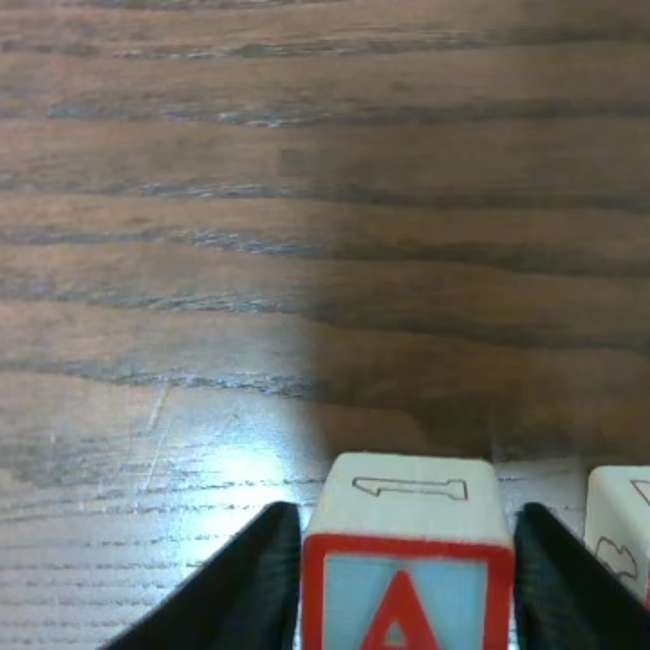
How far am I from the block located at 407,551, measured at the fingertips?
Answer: 1.7 cm
